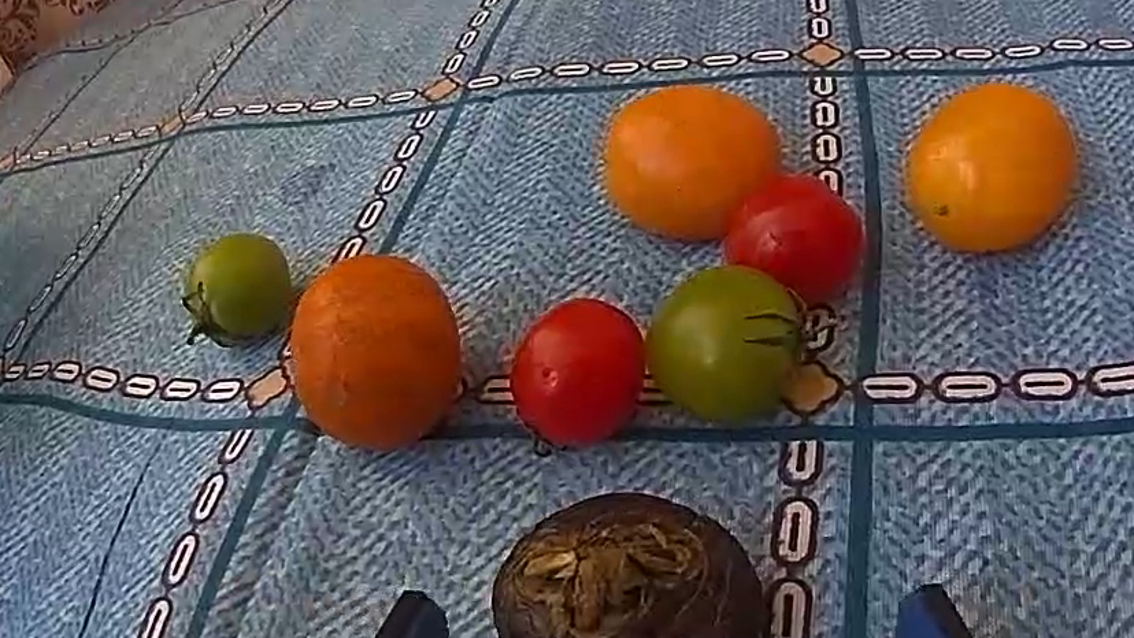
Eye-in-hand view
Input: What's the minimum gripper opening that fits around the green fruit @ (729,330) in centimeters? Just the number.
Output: 2.7
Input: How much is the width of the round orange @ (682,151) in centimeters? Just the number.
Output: 4.1
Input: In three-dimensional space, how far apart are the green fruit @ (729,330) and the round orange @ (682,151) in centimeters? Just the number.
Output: 5.5
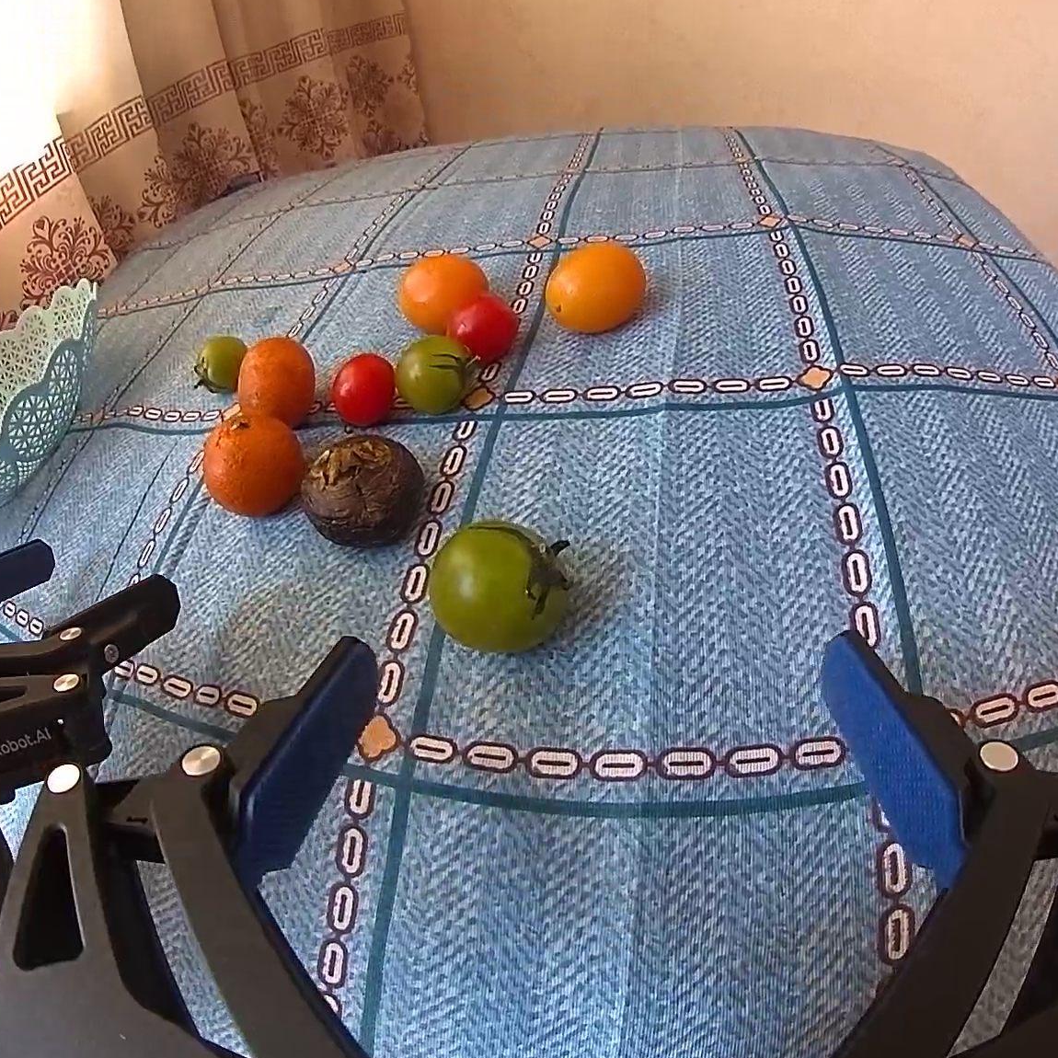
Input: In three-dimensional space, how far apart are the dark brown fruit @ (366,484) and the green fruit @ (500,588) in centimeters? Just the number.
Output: 6.5
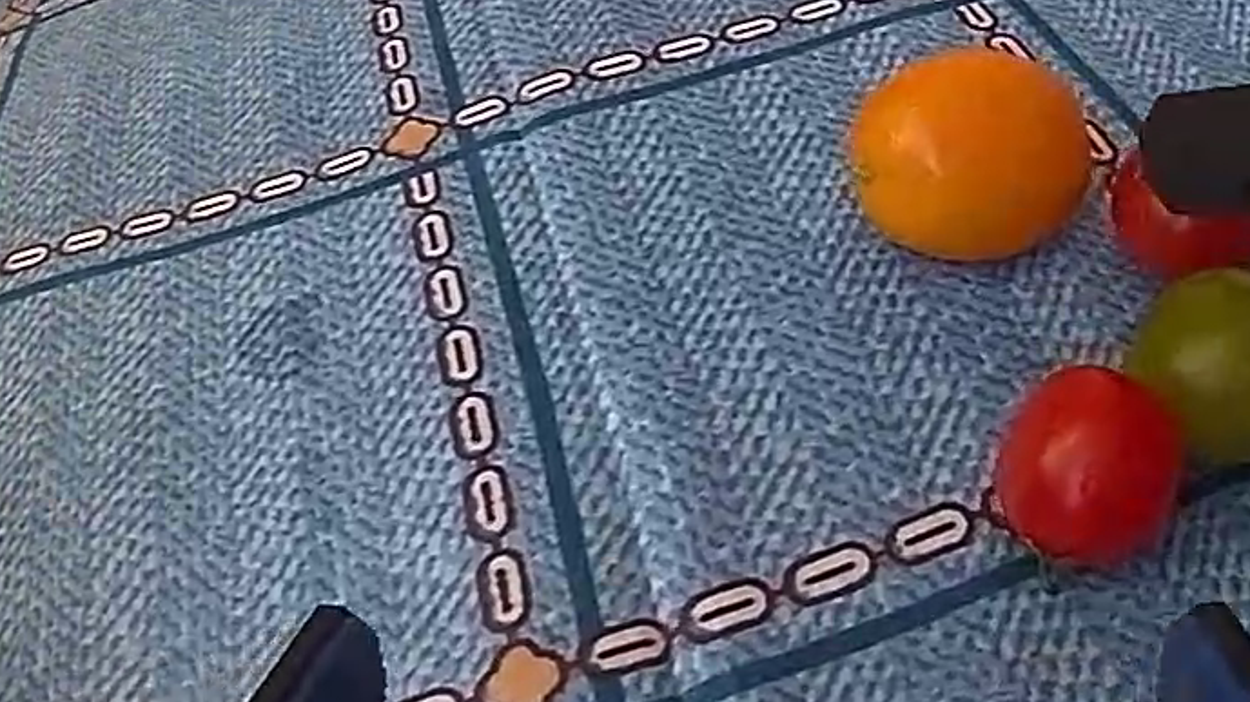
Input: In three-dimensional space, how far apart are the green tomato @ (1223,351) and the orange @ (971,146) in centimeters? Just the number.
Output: 5.4
